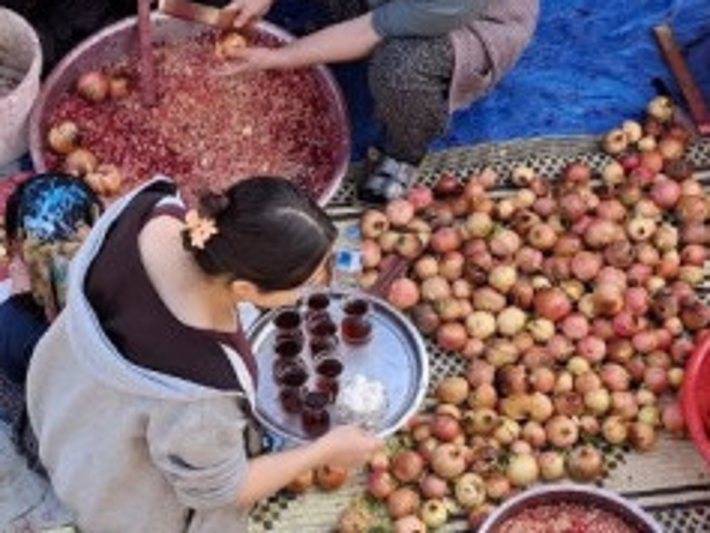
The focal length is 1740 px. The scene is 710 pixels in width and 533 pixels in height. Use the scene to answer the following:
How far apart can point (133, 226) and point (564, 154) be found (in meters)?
2.05

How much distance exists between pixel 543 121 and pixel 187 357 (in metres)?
2.14

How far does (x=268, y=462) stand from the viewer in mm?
3410

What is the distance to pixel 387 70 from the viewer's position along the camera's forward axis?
456 centimetres

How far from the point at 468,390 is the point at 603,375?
35 cm

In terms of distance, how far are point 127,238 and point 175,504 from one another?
0.56 m

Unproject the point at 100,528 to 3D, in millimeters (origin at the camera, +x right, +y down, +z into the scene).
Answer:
(-491, 503, 3336)

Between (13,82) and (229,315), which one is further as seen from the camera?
(13,82)

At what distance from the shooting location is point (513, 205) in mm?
4682

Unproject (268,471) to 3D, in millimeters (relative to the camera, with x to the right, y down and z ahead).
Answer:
(-171, 398, 3393)

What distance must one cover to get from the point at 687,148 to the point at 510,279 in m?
0.78

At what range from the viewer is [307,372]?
428cm

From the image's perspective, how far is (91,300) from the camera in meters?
3.07

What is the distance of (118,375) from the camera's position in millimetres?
2991

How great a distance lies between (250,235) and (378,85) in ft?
5.68

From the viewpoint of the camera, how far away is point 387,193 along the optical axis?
4733mm

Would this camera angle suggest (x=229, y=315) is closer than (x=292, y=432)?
Yes

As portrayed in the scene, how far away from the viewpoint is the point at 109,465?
3.17 metres

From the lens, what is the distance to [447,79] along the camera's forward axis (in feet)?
15.1

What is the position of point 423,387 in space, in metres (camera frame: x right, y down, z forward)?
(0.16, 0.29, 4.26)
